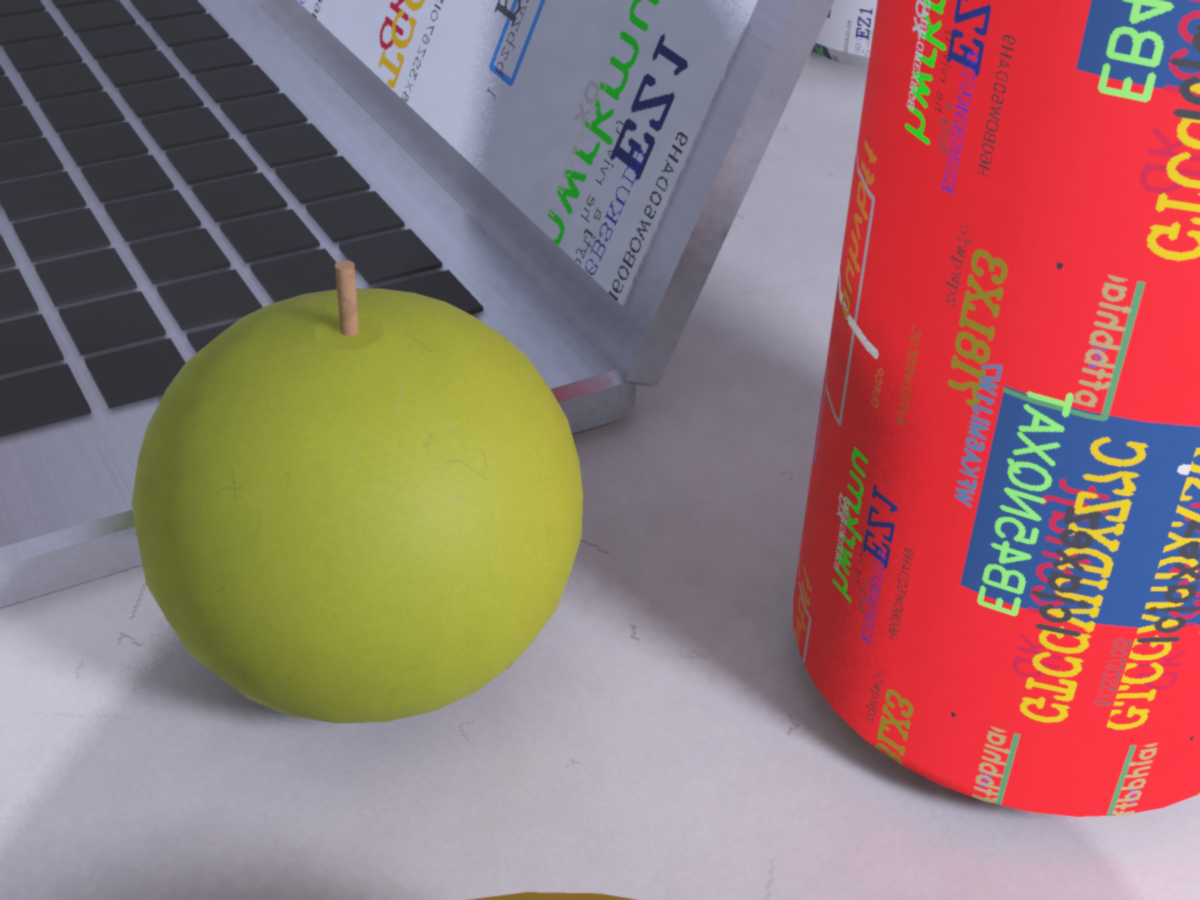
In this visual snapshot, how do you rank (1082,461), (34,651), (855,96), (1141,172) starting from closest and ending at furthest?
(1141,172) → (1082,461) → (34,651) → (855,96)

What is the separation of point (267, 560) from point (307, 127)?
0.192 meters

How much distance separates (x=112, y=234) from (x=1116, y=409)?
0.725 ft

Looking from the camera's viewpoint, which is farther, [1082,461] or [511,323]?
[511,323]

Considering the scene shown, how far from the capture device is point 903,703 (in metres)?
0.216

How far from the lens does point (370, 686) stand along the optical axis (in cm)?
20.7

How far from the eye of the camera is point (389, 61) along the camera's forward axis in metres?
0.367

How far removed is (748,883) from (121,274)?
0.582 ft

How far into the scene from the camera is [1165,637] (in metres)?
0.195

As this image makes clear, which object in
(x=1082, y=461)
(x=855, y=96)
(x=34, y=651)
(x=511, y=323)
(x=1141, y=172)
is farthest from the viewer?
(x=855, y=96)

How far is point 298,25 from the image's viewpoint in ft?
1.337

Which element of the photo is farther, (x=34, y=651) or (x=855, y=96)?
(x=855, y=96)

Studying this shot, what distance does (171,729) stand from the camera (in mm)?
231

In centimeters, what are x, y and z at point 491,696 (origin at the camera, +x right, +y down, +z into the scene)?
(-1.7, 3.8, 23.8)

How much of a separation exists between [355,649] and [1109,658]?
0.315ft

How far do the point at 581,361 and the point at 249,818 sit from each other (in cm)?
11.0

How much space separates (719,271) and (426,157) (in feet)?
0.233

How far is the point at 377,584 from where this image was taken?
0.198 meters

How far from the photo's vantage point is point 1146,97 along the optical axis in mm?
156

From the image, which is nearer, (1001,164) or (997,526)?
(1001,164)

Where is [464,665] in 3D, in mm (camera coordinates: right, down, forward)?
(-18, 29, 211)

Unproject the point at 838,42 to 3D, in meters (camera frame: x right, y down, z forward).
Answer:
(0.065, -0.112, 0.430)

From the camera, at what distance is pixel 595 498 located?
0.912ft
